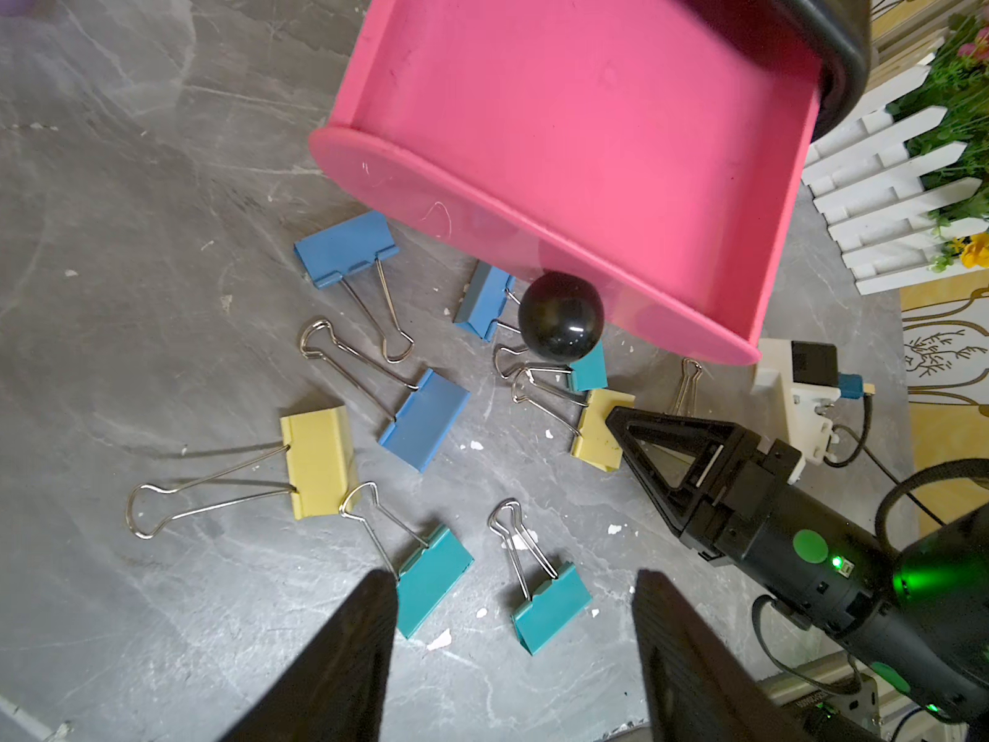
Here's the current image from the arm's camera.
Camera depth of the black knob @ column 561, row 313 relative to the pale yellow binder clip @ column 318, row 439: closer.
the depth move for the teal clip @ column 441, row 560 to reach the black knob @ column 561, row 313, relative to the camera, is closer
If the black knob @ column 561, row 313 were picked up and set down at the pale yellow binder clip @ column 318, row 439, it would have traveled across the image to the left.
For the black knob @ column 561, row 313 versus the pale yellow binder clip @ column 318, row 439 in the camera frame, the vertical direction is up.
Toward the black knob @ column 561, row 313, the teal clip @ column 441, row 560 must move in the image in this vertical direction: up.
